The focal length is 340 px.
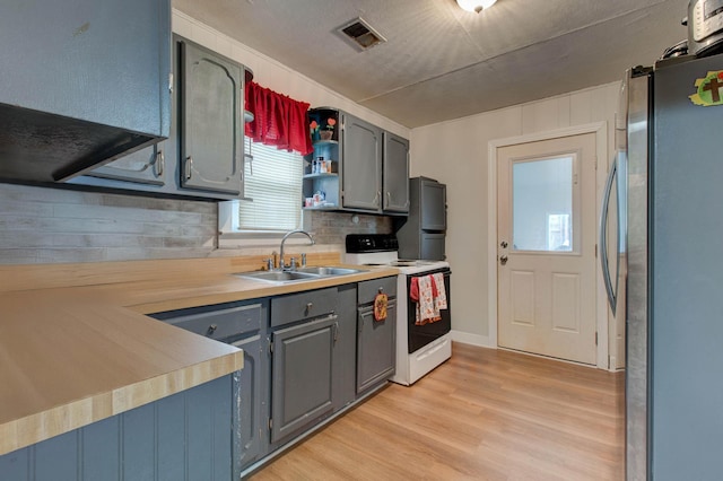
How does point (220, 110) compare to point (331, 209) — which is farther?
point (331, 209)

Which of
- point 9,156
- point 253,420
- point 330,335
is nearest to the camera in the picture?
point 9,156

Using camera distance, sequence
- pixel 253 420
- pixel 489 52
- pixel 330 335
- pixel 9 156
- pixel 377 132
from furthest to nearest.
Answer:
pixel 377 132
pixel 489 52
pixel 330 335
pixel 253 420
pixel 9 156

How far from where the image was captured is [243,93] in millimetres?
1944

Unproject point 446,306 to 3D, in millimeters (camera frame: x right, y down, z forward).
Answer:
(758, 587, 3047)

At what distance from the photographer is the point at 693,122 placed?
1075 millimetres

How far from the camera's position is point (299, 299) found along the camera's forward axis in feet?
5.92

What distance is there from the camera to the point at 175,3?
192 centimetres

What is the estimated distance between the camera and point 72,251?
5.19ft

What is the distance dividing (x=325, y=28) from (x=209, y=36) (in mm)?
728

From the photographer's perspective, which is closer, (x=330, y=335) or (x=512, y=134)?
(x=330, y=335)

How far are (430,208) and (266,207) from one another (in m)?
1.77

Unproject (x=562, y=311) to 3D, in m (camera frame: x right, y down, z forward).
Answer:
(1.85, 0.65, 3.16)

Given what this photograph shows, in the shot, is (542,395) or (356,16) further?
(542,395)

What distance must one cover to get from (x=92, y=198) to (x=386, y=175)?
7.05 feet

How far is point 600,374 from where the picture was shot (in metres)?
2.87

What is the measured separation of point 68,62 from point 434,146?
366 cm

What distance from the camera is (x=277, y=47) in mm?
2359

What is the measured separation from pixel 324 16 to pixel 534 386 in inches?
117

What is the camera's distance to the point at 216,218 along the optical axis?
7.05 feet

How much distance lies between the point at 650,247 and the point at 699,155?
31 cm

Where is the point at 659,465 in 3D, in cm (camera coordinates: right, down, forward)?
(95, 72, 110)

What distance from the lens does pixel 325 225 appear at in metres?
2.96
